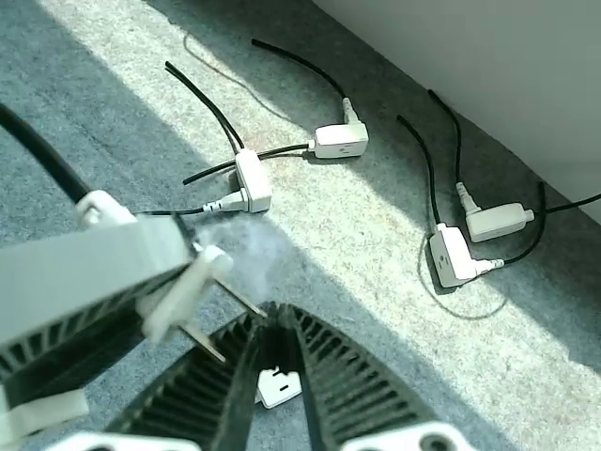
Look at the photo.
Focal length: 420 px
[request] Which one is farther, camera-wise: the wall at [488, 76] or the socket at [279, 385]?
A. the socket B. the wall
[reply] B. the wall
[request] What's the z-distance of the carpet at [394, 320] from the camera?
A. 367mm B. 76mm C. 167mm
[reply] A. 367mm
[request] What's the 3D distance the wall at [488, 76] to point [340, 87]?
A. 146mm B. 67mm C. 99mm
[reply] A. 146mm
